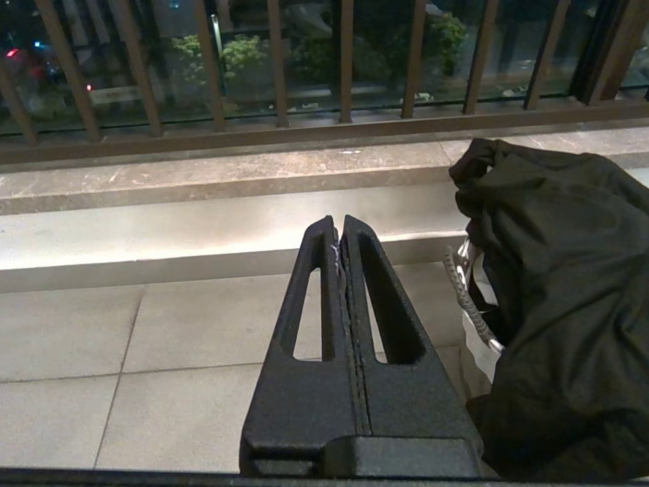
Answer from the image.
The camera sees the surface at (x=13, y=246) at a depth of 91.8 centimetres.
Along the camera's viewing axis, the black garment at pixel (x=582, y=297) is 47.3 centimetres out.
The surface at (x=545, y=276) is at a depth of 49.2 centimetres.
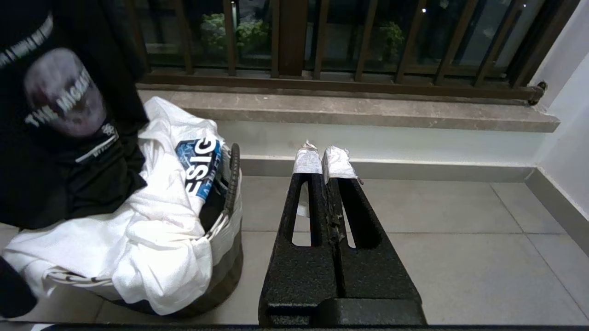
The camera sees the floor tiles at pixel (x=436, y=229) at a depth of 86.7 centimetres.
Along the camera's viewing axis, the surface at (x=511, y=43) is 87.4 centimetres out.
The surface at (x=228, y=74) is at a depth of 88.3 centimetres.
